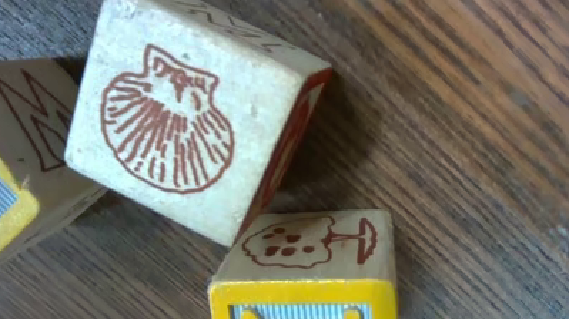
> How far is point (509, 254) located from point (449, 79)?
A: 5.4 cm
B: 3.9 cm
B
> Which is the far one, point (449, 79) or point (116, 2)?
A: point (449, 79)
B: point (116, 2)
A
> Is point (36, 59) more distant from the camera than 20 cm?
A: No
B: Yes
A
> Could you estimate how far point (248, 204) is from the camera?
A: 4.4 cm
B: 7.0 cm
B
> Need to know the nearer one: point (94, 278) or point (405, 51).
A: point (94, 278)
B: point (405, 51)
B
